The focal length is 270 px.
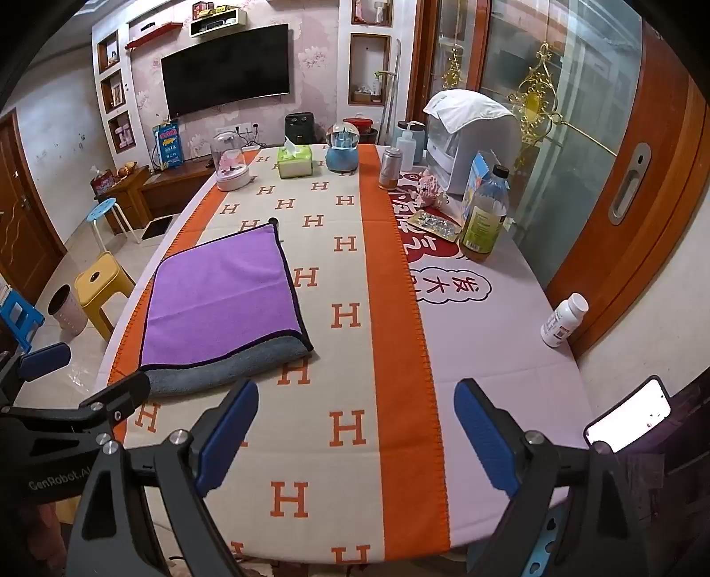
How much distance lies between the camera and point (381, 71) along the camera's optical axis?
1.403 metres

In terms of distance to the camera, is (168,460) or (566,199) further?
(566,199)

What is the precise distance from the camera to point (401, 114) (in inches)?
63.69

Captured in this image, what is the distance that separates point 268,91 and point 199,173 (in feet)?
2.755

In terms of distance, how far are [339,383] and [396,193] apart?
1.716 ft

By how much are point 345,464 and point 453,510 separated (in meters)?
0.146

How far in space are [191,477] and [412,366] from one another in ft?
1.102

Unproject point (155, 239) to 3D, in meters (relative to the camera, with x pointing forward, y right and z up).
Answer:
(1.732, -1.637, 0.541)

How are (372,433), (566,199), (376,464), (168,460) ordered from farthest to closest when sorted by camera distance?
1. (566,199)
2. (372,433)
3. (376,464)
4. (168,460)

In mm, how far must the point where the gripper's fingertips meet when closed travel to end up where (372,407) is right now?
220

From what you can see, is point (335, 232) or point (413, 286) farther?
point (335, 232)

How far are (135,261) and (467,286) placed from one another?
2230mm

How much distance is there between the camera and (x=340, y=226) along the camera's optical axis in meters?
0.561

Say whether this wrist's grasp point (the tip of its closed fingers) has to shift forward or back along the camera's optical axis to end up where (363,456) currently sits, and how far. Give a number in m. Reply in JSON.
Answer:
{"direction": "forward", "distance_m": 0.158}

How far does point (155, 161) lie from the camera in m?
1.754

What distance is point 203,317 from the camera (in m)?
0.398

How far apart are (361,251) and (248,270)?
0.215m

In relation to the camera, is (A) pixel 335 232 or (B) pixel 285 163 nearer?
(A) pixel 335 232

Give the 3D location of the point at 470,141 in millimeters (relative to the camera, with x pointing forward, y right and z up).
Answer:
(535, 278, 399)

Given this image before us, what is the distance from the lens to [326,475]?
271 mm

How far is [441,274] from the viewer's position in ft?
1.591

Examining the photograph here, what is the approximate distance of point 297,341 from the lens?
14.18 inches

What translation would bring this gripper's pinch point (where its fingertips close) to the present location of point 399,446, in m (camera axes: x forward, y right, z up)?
(0.167, 0.051, -0.135)

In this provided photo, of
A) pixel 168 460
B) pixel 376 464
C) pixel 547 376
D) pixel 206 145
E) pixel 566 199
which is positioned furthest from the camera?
pixel 206 145

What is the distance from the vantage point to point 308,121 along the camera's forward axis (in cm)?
162.6

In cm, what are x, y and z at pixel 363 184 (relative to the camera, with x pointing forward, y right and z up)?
(69.2, 2.0, 33.0)

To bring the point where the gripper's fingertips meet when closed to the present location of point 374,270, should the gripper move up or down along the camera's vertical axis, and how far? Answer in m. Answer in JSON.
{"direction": "up", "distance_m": 0.098}
